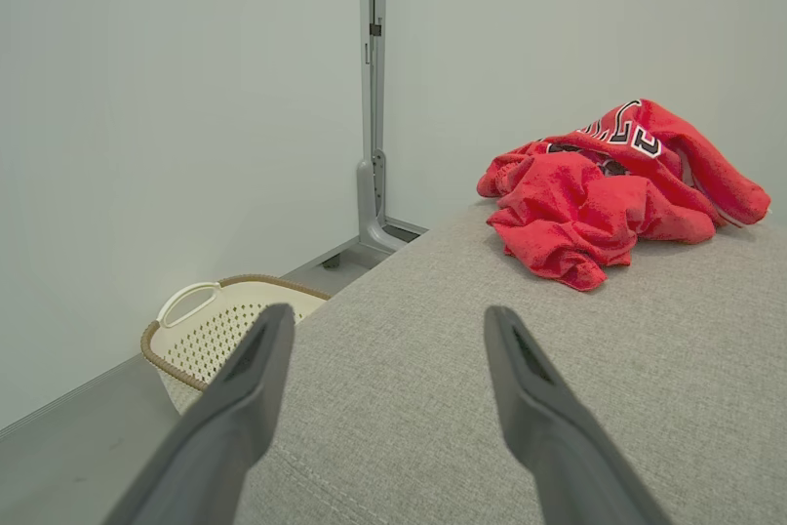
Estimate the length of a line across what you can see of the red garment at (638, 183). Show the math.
True size ≈ 19.2 cm
Edges: (503, 239), (718, 151)
Size in the image = sqrt((718 - 503)^2 + (239 - 151)^2) = 232 px
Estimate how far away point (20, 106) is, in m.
0.504
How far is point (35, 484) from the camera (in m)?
0.550
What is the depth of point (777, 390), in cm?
24.0
